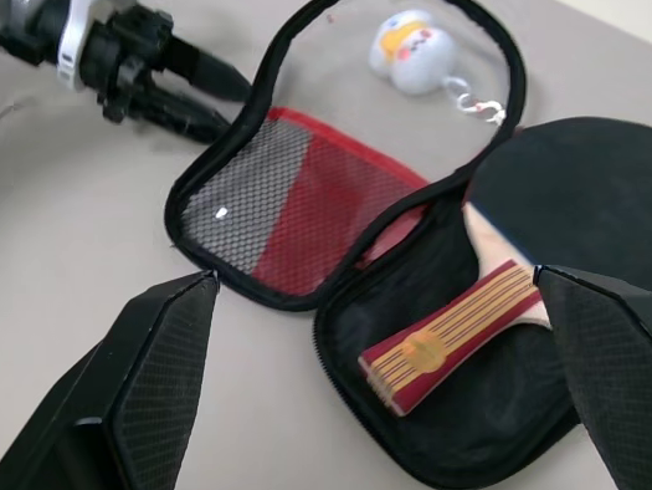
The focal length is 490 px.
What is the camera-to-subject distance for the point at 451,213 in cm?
28.9

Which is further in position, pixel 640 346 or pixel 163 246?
pixel 163 246

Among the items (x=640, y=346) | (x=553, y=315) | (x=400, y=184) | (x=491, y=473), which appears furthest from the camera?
(x=400, y=184)

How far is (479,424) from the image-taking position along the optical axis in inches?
8.79

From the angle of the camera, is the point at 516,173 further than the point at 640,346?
Yes

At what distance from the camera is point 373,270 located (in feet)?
0.88

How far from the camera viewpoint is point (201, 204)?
0.29 m

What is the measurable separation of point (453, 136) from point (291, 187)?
124mm

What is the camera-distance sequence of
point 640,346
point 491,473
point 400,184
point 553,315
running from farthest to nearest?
point 400,184 > point 491,473 > point 553,315 > point 640,346

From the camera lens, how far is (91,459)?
0.06 meters

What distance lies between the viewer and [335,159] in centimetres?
30.7

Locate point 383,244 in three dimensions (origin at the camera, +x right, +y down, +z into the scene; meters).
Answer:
(0.032, 0.000, 0.278)

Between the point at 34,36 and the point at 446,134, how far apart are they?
26.8cm

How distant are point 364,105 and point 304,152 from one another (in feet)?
0.26

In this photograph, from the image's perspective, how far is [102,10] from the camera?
0.28 m

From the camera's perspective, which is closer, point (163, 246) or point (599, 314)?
point (599, 314)

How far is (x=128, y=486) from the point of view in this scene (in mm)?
63

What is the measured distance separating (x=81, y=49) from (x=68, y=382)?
10.98 inches

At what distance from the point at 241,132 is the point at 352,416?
0.19 m

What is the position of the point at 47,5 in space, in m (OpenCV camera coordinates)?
(-0.163, -0.141, 0.285)

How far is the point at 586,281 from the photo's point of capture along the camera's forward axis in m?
0.09

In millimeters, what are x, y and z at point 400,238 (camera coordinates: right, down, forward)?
(42, -4, 280)

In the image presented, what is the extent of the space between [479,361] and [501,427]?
0.102 feet
